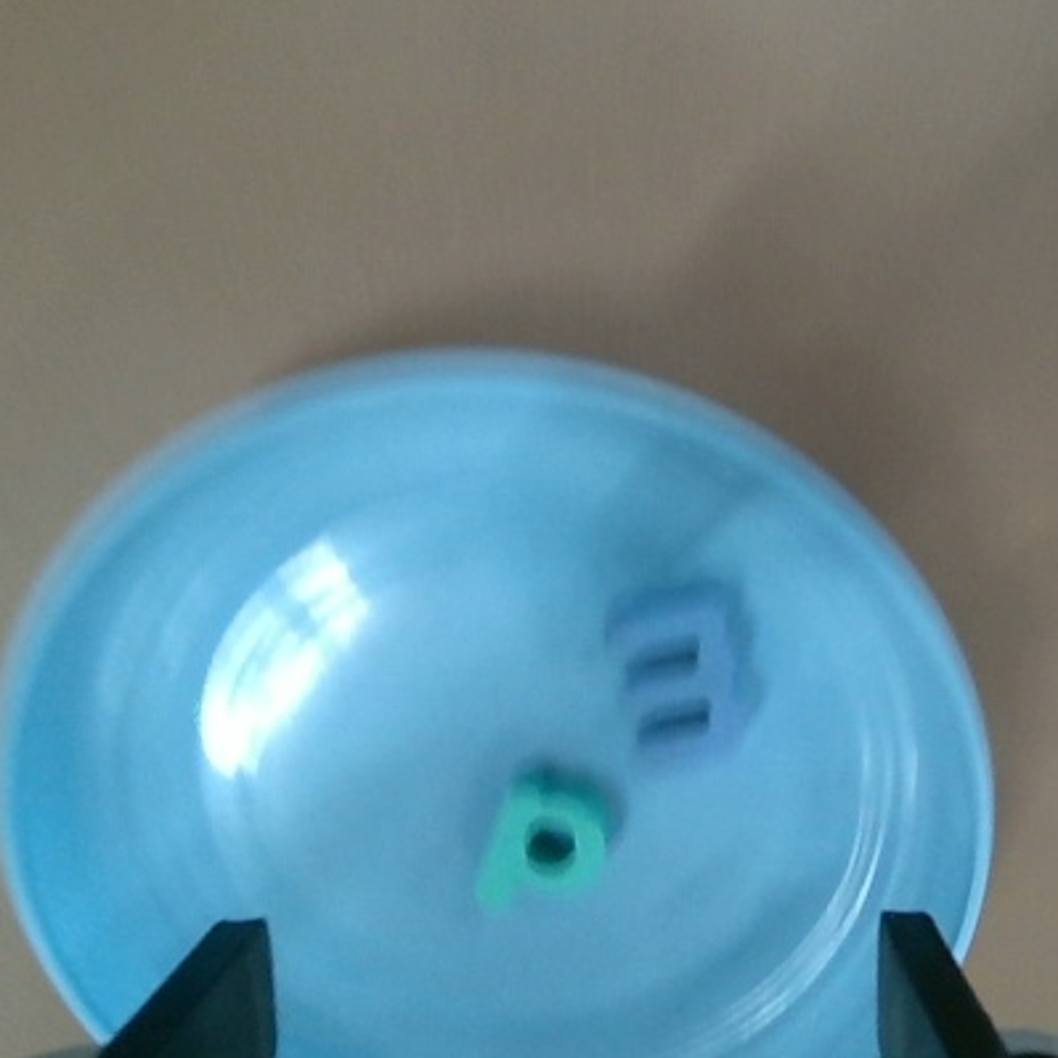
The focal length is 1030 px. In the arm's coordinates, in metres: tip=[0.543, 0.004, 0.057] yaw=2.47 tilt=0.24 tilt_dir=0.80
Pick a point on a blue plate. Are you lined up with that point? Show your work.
Blue plate: at (491, 669)
Where the gripper would land: (601, 755)
Error right in the picture ≈ -0.022 m
Error up in the picture ≈ 0.020 m
Picture right, in the arm's axes = (cos(yaw), sin(yaw)) = (cos(2.47), sin(2.47)) = (-0.783, 0.622)
Picture up, in the arm's axes = (-sin(yaw), cos(yaw)) = (-0.622, -0.783)
Move = error right · picture right + error up · picture up = -0.022 · (-0.783, 0.622) + 0.020 · (-0.622, -0.783) = (0.005, -0.029) m
Target = tip + move = (0.543, 0.004) + (0.005, -0.029) = (0.548, -0.025) m
Distance to move = √(0.005² + (-0.029)²) = 0.029 m
Lined up (within 0.02 m)? 0.029 ≥ 0.02, so no
